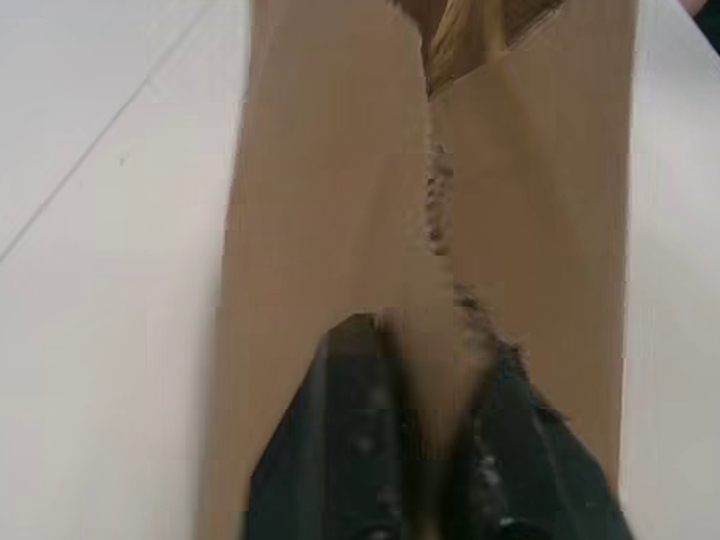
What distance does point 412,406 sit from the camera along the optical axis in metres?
0.073

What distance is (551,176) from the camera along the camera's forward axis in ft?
0.366

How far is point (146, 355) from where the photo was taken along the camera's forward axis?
0.793ft

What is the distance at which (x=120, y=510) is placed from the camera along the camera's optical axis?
19.5cm

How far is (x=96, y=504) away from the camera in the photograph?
19.6 centimetres

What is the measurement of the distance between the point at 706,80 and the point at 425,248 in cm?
43.5

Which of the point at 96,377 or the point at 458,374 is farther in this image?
the point at 96,377

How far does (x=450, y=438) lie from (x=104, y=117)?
360 millimetres

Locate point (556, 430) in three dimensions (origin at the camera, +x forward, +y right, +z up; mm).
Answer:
(66, 21, -17)

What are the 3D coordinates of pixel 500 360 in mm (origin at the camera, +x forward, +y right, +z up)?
(69, 15, -10)

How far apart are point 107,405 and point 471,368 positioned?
191 mm

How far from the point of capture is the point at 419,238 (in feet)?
0.253

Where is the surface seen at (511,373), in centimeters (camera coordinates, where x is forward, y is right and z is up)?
(6.9, 1.6, -1.1)

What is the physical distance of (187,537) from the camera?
0.623ft

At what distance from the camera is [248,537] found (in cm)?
6.0

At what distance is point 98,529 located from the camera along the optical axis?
19.0 cm

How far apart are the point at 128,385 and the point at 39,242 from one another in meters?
0.102

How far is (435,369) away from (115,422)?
0.181 meters
